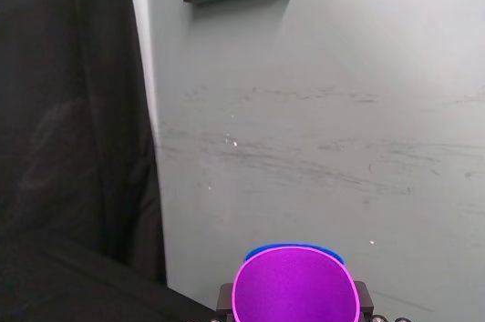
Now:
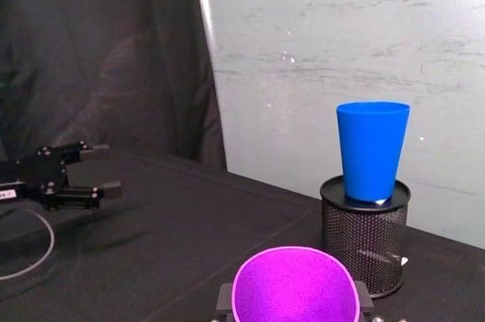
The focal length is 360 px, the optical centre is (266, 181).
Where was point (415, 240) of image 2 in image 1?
out of view
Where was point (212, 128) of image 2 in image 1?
[150, 208]
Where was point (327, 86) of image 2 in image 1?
[271, 175]
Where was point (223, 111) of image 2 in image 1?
[163, 189]
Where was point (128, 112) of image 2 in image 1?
[45, 191]
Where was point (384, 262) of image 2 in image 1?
out of view
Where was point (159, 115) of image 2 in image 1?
[84, 194]
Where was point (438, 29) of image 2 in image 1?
[386, 128]
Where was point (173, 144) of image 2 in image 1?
[99, 226]
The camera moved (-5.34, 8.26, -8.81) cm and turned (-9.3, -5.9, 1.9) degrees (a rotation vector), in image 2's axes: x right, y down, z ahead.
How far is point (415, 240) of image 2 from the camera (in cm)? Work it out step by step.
In image 1: out of view, so can't triangulate
Estimated depth ≈ 43.6 cm
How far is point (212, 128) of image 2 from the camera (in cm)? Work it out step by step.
In image 1: (150, 208)
Lens distortion: small
With the camera's turn undone = (150, 208) rotated by (9.3, 5.9, -1.9) degrees = (190, 153)
Disparity in y = 153 − 128 = 25 px
Pixels from centre = 153 − 181 = -28 px
Depth = (focal length × move down − pixels from centre × move ahead) ÷ disparity = (360 × 8.26 − (-28) × (-8.81)) ÷ 25 = (2973.6 − 246.68) ÷ 25 = 2726.92 ÷ 25 = 109.1 cm
